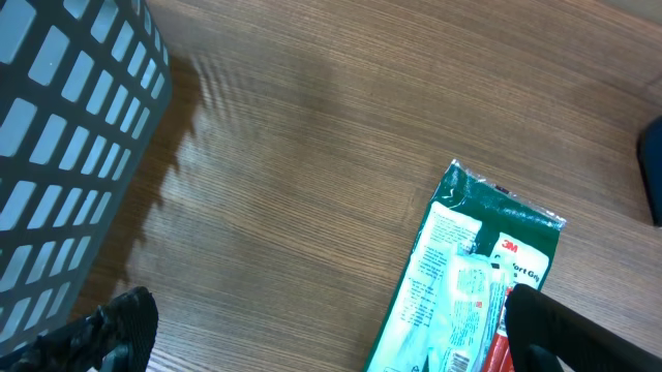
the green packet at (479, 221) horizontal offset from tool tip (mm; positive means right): +143
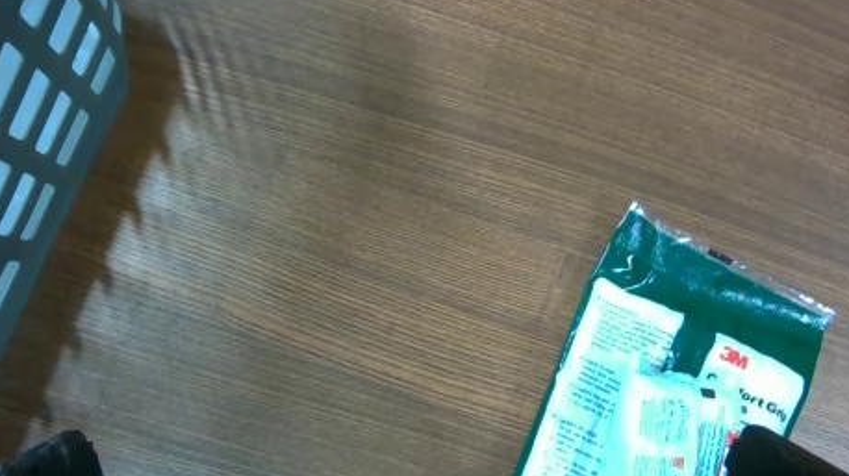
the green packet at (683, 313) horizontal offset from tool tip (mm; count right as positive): +145
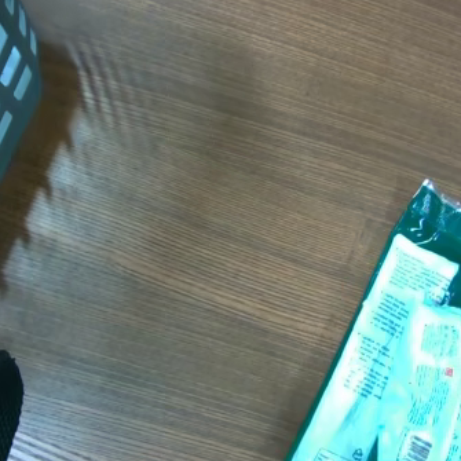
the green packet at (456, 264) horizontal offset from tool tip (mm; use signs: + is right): +147
